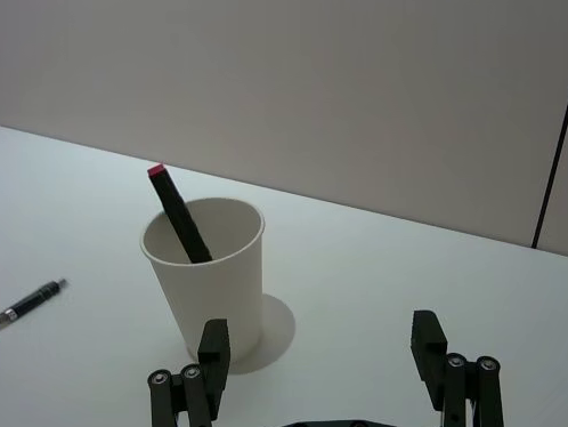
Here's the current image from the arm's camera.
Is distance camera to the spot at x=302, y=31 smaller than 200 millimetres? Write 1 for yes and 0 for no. 0
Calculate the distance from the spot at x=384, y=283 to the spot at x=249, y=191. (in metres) 0.240 metres
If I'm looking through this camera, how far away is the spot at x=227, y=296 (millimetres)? 320 millimetres
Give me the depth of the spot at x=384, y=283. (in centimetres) 43.5 centimetres
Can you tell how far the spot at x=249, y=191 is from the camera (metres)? 0.600 metres
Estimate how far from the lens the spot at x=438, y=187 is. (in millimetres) 481 millimetres
